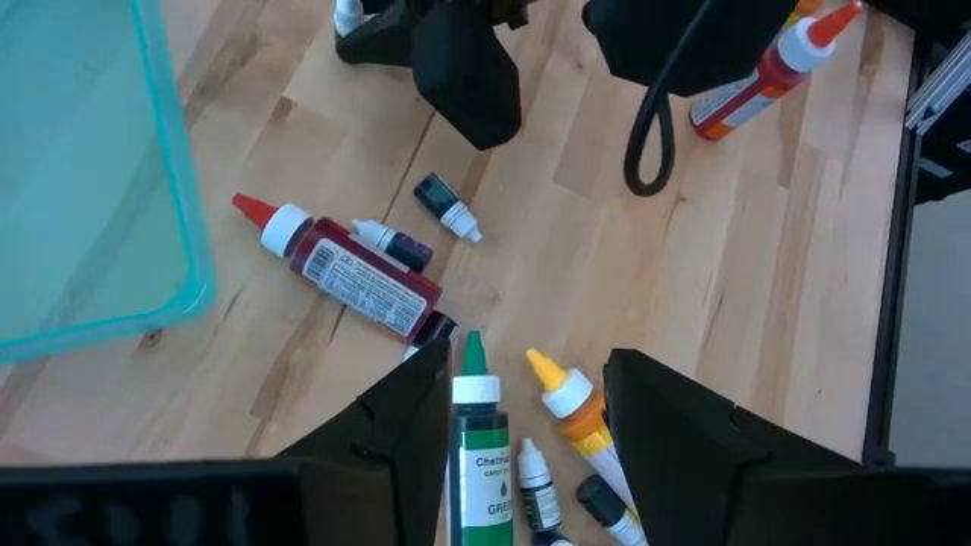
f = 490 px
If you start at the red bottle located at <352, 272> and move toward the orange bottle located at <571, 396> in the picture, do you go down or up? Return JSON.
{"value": "down"}
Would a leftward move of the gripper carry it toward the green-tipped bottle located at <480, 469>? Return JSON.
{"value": true}
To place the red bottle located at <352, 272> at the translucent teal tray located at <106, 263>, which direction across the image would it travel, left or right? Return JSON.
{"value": "left"}
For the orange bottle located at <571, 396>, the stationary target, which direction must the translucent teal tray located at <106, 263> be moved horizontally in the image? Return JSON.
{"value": "right"}
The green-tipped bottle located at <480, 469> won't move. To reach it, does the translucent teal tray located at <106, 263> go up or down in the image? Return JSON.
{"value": "down"}
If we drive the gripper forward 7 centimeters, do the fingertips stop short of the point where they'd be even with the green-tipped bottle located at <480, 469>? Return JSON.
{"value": true}
